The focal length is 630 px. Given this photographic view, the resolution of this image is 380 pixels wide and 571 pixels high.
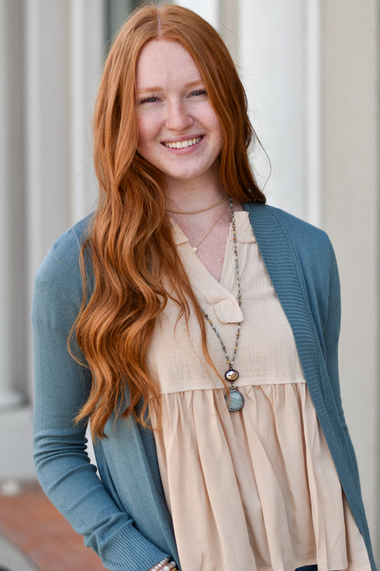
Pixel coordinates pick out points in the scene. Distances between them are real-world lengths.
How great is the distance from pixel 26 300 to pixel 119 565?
4.20m

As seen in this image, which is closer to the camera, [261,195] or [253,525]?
[253,525]

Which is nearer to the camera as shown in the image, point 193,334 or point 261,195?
point 193,334

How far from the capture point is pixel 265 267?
1.70m

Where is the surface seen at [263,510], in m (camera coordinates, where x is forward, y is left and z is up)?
(1.53, -0.18, -0.55)

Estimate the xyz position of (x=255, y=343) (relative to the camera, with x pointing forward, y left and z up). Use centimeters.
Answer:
(158, -17, -15)

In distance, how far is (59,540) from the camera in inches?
157

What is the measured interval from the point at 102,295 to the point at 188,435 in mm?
397

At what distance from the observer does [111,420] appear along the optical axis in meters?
1.56

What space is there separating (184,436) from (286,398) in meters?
0.28

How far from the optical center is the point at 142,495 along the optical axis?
1.54 meters

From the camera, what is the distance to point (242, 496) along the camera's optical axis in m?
1.53

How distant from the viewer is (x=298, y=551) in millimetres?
1589

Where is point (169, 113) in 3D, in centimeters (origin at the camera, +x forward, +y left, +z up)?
(158, 5, 43)

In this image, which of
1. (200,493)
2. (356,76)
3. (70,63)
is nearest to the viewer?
(200,493)

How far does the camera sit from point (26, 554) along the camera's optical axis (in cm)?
377

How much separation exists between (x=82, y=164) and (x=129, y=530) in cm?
367

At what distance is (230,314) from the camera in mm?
1573

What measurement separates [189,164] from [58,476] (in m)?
0.86

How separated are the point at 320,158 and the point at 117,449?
78.5 inches

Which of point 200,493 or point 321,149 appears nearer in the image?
point 200,493

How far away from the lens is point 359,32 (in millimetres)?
2938

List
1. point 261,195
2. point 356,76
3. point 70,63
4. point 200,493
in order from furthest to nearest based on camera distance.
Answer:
point 70,63, point 356,76, point 261,195, point 200,493
